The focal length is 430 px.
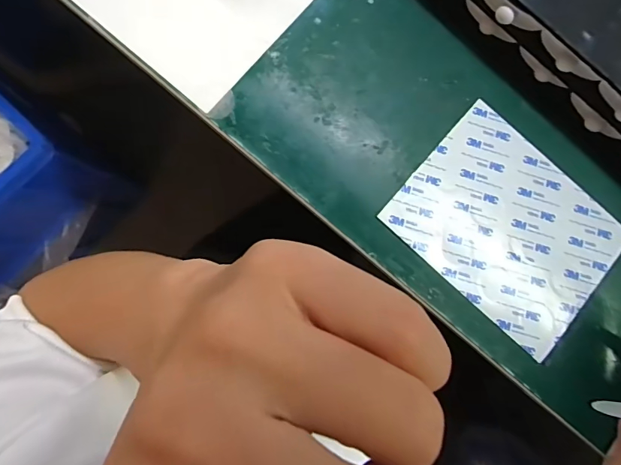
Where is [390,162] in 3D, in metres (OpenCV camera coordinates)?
(0.066, -0.058, 0.343)

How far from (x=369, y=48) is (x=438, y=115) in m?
0.081

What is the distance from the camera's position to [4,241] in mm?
815

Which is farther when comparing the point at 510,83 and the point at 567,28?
the point at 510,83

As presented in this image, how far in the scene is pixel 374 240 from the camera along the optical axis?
33.9 cm

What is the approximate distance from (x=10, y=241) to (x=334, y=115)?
0.780 m

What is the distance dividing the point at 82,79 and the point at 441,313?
3.398ft

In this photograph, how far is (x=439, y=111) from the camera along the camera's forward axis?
35.1 cm

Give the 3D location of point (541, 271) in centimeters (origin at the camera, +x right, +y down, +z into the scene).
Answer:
(18.9, 3.1, 35.2)

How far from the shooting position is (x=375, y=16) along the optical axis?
347 millimetres

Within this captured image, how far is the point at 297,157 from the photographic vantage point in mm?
336

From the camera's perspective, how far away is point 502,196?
35.0cm

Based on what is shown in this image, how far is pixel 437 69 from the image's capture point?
35.2cm

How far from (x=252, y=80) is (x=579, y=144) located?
0.932ft

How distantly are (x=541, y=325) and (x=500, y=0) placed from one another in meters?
0.259

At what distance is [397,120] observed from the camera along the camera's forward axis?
34.9 cm

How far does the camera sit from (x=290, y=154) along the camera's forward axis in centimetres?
33.6

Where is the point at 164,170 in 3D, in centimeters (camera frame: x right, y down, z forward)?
(-37.9, -16.5, 110.7)

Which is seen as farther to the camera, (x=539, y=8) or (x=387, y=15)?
(x=387, y=15)

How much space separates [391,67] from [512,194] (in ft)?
0.481
